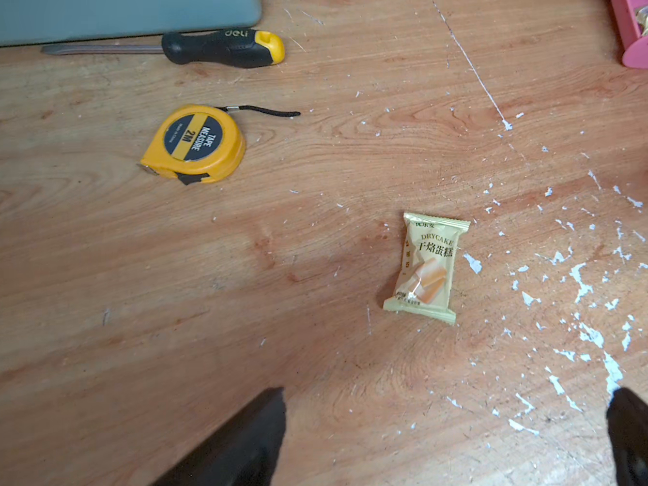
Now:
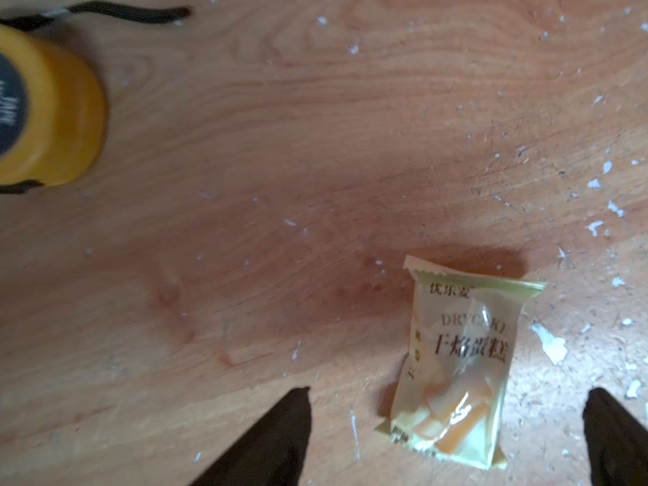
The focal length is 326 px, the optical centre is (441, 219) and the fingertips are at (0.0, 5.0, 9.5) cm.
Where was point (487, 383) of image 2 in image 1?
[444, 268]
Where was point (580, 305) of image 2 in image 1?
[485, 244]
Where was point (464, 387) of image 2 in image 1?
[434, 267]
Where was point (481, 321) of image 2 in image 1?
[440, 238]
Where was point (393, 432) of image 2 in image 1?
[397, 294]
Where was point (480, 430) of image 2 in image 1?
[442, 291]
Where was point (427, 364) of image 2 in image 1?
[415, 256]
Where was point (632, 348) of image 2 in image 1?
[511, 264]
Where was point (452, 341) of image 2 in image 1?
[427, 244]
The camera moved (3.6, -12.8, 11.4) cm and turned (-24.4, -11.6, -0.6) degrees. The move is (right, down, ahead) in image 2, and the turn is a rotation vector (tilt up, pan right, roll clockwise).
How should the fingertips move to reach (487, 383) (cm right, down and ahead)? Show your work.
Match in image 1: (444, 268)
Lens distortion: small
Without the rotation = (444, 268) rotated by (24.4, 11.6, 0.6) degrees = (513, 126)
Shift in y = 126 - 383 = -257 px
Pixels from centre = 126 - 219 = -93 px
Depth = (focal length * move down - pixels from centre * move ahead) / shift = (326 * (-12.8) - (-93) * 11.4) / (-257) = (-4172.8 - (-1060.2)) / (-257) = -3112.6 / (-257) = 12.1 cm
Right of the camera: about 1.7 cm
Down from the camera: about 5.7 cm
Offset = (right, down, depth) - fingertips = (1.7, 5.7, 12.1) - (0.0, 5.0, 9.5) = (1.7, 0.7, 2.6) cm
If I closed now, would that point be between the fingertips? no
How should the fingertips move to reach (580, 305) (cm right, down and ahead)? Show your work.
Match in image 1: (485, 244)
Lens distortion: small
Without the rotation = (485, 244) rotated by (24.4, 11.6, 0.6) degrees = (562, 98)
Shift in y = 98 - 305 = -207 px
Pixels from centre = 98 - 219 = -121 px
Depth = (focal length * move down - pixels from centre * move ahead) / shift = (326 * (-12.8) - (-121) * 11.4) / (-207) = (-4172.8 - (-1379.4)) / (-207) = -2793.4 / (-207) = 13.5 cm
Right of the camera: about 5.8 cm
Down from the camera: about 3.4 cm
Offset = (right, down, depth) - fingertips = (5.8, 3.4, 13.5) - (0.0, 5.0, 9.5) = (5.8, -1.6, 4.0) cm
If I closed now, would that point be between the fingertips? no
